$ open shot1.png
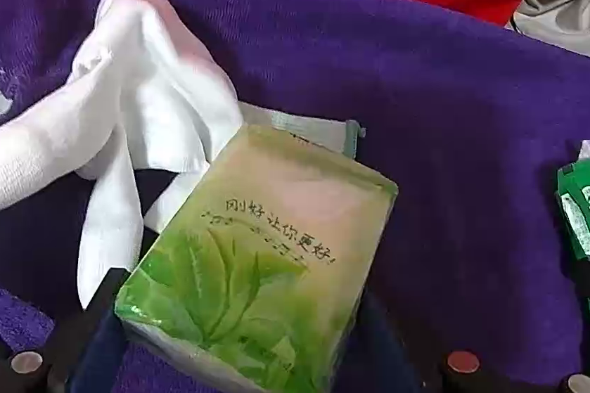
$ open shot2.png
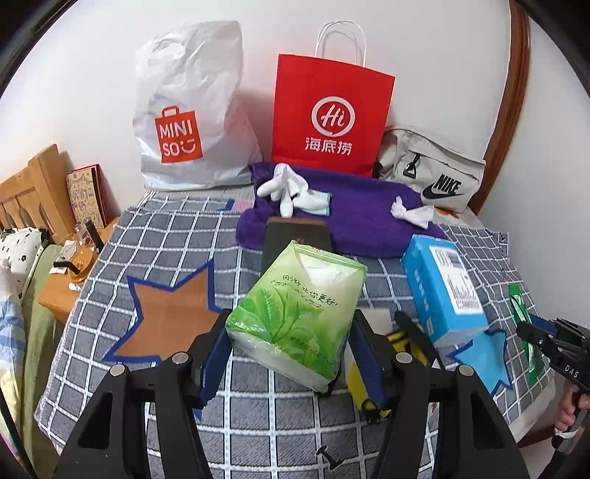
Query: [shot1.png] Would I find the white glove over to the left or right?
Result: left
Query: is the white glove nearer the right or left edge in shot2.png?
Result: right
